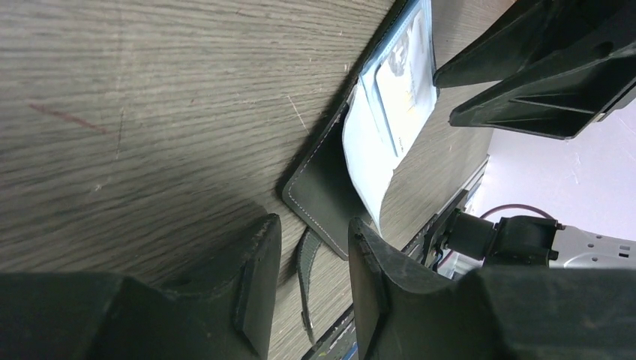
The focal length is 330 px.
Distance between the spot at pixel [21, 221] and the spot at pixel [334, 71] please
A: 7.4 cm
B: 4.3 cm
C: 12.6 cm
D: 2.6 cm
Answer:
C
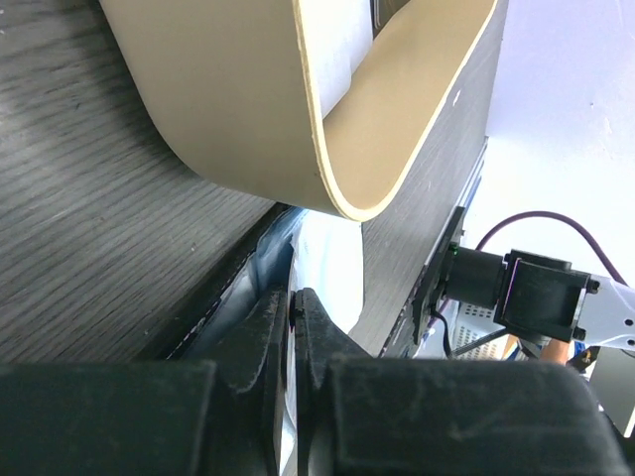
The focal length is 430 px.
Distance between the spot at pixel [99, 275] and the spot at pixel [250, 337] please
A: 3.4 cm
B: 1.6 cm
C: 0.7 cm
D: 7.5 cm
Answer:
A
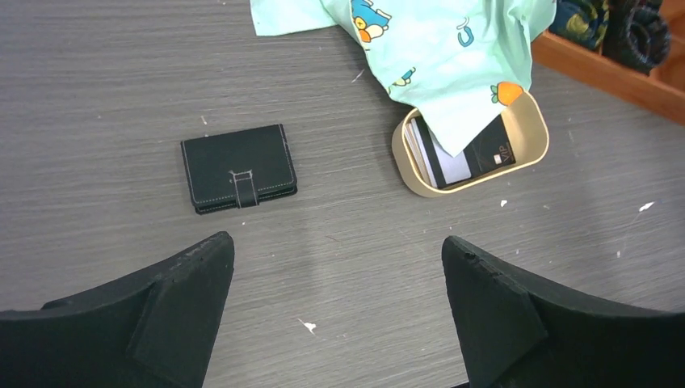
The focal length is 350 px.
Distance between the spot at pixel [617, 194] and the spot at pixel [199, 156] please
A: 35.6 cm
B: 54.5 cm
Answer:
B
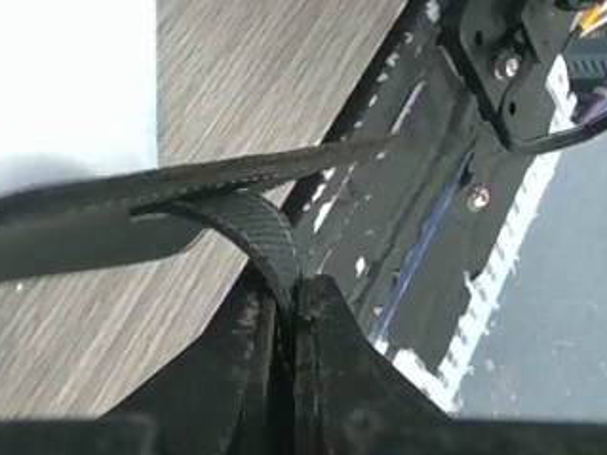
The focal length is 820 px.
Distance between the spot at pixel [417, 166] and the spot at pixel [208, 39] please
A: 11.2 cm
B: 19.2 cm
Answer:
A
